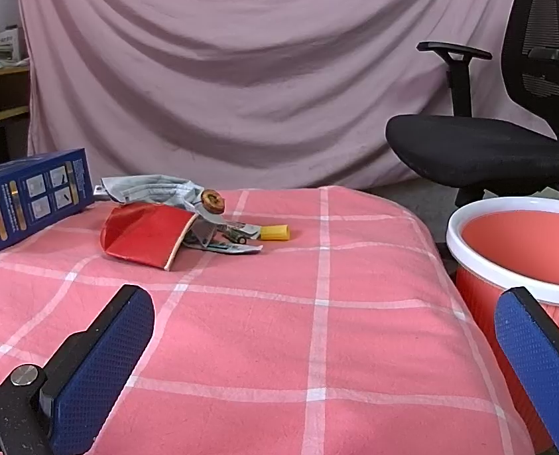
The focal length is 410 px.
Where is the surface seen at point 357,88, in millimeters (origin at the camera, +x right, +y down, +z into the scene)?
(230, -411, 1142)

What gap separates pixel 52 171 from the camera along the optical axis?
0.423m

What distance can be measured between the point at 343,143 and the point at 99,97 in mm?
785

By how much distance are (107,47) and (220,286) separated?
110.5 centimetres

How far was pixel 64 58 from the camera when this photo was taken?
110.1 cm

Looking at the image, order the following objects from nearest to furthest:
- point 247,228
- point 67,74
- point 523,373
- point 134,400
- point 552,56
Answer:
point 523,373 → point 134,400 → point 247,228 → point 552,56 → point 67,74

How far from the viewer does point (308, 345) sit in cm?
23.3

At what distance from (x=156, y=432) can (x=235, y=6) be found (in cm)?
117.3

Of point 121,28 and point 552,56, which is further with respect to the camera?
point 121,28

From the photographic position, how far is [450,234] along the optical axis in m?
0.418

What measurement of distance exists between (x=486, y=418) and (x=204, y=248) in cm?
28.1

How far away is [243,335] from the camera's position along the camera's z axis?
0.243m

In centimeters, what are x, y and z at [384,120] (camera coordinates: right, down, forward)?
(30.9, -31.4, 115.0)

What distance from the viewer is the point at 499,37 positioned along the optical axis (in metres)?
1.014

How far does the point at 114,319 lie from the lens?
0.093m

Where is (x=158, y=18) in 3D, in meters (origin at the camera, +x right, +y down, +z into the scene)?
(-0.380, -0.610, 1.071)

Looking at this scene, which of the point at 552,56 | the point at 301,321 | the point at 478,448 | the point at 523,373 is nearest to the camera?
the point at 523,373

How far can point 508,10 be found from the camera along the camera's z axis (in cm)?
97.6

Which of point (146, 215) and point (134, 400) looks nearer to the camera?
point (134, 400)

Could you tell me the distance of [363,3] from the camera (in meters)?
1.037

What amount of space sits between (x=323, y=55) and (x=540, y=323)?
115.4 cm

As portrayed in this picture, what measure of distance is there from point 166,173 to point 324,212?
87.3cm

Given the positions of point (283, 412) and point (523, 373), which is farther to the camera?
point (283, 412)
